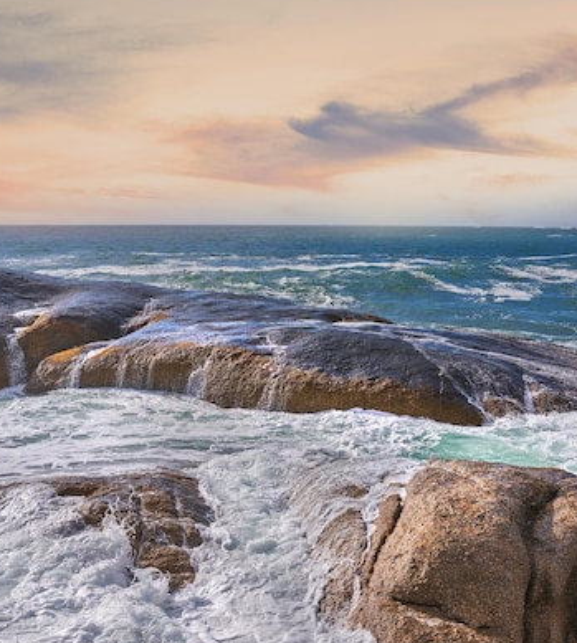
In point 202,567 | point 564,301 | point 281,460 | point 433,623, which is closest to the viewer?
point 433,623

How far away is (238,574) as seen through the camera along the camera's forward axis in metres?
6.90

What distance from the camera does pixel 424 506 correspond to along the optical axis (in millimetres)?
6334

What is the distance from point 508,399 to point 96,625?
865 cm

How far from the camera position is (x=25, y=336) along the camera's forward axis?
15614mm

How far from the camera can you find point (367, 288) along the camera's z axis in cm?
3842

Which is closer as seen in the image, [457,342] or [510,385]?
[510,385]

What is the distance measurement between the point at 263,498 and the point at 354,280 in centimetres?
3418

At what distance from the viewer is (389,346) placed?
13885 mm

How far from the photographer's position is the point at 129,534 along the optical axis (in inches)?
289

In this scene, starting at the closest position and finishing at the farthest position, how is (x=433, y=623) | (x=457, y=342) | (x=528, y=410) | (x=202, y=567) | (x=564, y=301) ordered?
1. (x=433, y=623)
2. (x=202, y=567)
3. (x=528, y=410)
4. (x=457, y=342)
5. (x=564, y=301)

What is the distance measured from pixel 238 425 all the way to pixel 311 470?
292cm

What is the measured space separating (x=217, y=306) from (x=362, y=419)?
7.09m

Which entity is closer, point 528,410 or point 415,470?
point 415,470

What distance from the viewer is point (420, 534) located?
19.8 ft

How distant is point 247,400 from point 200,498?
4617mm

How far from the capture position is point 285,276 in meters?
45.0

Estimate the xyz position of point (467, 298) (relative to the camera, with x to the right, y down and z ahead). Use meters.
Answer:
(9.00, -1.17, 35.86)

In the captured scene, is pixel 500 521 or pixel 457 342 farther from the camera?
pixel 457 342

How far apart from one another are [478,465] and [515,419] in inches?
213

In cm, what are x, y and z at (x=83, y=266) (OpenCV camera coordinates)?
(-1579, -423, 5561)

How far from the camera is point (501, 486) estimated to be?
21.5 feet

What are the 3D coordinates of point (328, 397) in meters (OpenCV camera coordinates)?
(0.70, 1.32, 12.55)
